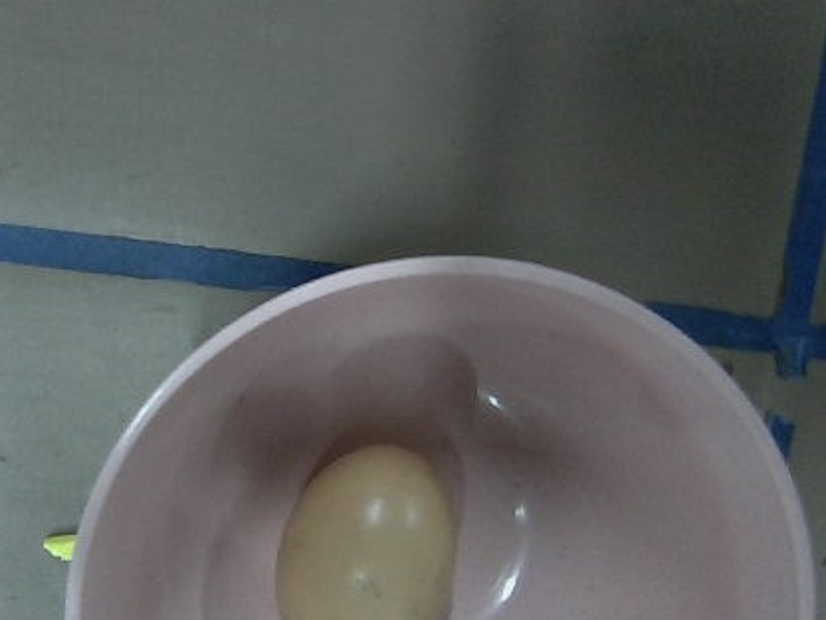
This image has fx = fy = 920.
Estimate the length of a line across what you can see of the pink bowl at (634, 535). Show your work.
True size: about 14.3 cm
Edges: (78, 552), (809, 552)
Apparent size = 809 - 78 = 731 px
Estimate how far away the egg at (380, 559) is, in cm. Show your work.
True size: about 4.1 cm
Edges: (278, 559), (454, 559)
Apparent size = 454 - 278 = 176 px
Depth = focal length * true size / apparent size = 920 * 4.1 / 176 = 21.4 cm
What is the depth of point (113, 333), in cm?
24.2
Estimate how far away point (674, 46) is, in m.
0.231
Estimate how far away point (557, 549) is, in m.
0.237
